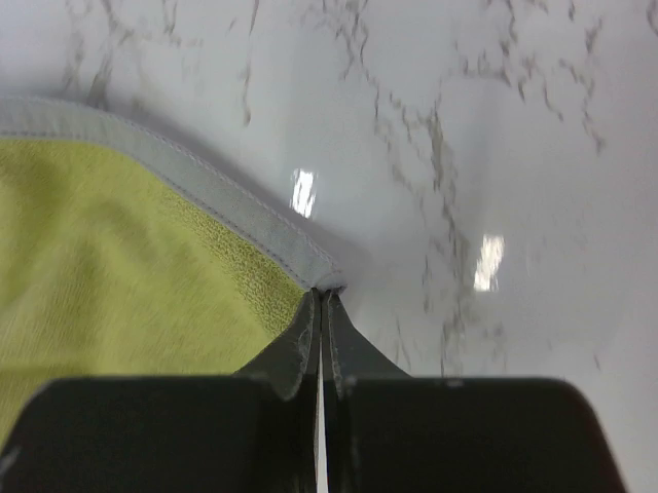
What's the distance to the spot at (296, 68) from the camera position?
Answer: around 6.0 inches
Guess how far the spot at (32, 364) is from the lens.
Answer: around 7.8 inches
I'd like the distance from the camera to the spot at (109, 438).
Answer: around 1.2 inches
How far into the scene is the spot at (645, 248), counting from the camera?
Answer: around 5.3 inches
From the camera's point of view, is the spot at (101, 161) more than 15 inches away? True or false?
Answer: false
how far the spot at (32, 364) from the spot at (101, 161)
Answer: around 4.3 inches
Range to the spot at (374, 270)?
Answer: around 6.3 inches
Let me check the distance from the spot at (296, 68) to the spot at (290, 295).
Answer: around 3.4 inches
